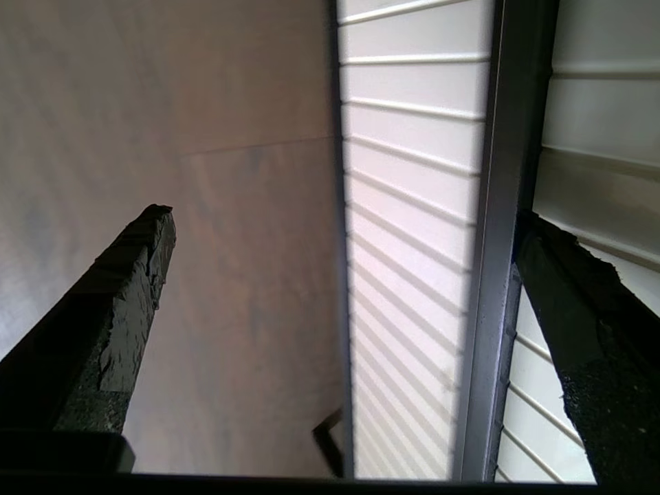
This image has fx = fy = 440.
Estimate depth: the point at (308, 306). 45.5 cm
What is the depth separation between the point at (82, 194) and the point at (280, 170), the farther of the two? 5.5 cm
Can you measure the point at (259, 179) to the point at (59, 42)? 17.7 cm
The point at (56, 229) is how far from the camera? 33.4 cm
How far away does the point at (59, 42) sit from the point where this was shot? 29.6 cm
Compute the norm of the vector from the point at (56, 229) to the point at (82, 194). 3.5 cm
